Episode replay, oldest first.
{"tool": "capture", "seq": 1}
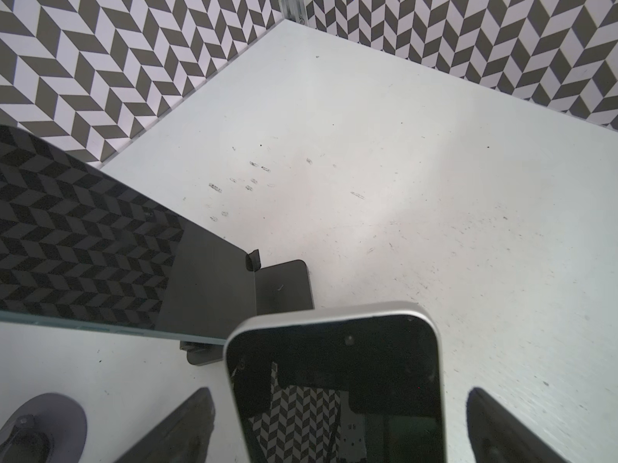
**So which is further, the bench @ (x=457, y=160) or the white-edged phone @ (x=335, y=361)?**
The bench

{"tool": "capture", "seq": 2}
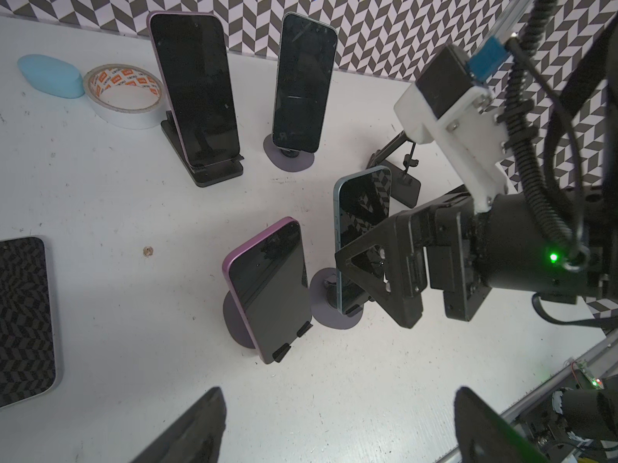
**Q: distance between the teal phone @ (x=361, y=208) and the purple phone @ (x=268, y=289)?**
Around 11.3 centimetres

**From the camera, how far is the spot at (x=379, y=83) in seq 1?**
Around 36.9 centimetres

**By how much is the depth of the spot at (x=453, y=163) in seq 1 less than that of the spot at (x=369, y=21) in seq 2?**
30.3 centimetres

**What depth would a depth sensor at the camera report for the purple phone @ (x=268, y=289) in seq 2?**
Around 22.8 centimetres

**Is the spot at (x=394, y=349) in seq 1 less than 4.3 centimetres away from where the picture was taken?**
No

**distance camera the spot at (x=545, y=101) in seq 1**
Around 35.2 centimetres

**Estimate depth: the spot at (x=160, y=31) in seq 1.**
Around 38.7 centimetres

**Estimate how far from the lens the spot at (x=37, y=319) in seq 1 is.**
Around 10.0 centimetres

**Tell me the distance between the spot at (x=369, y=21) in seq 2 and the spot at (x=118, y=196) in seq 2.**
Around 58.4 centimetres

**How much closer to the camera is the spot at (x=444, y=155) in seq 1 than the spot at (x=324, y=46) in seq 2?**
5.9 centimetres

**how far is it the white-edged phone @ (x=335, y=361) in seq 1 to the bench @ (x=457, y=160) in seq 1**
Around 28.0 centimetres

